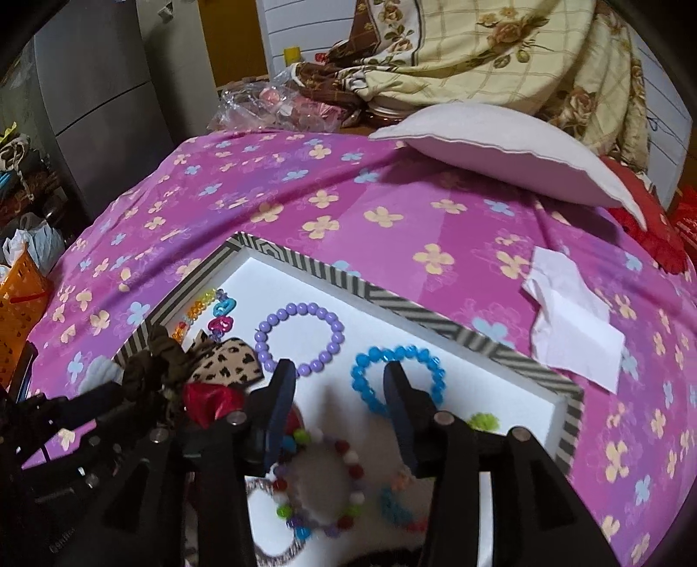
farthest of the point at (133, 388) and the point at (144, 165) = The point at (144, 165)
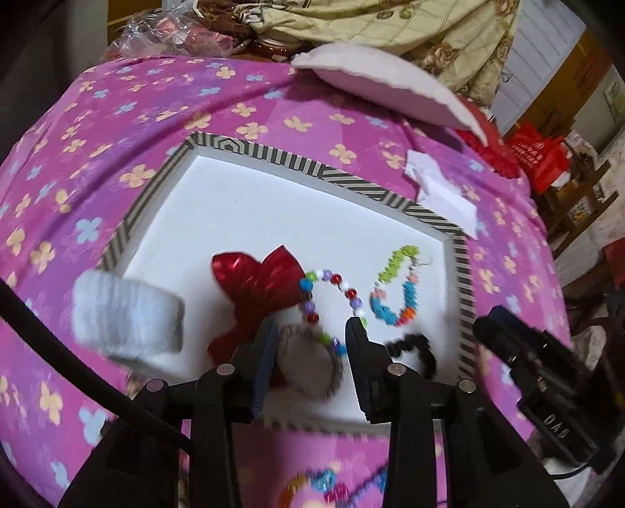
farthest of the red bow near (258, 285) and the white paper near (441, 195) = The white paper
